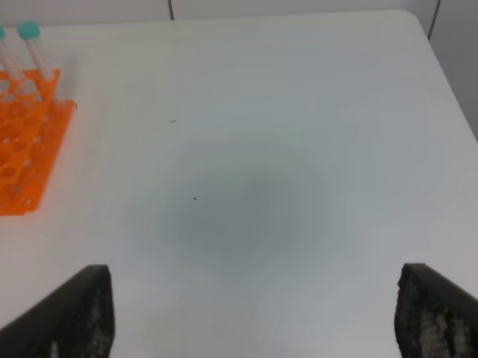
how far to the teal cap at pixel 28,30 from gripper tips in each direction
Reply in plain English.
Move 21.5 cm left, 4.1 cm up and 38.7 cm forward.
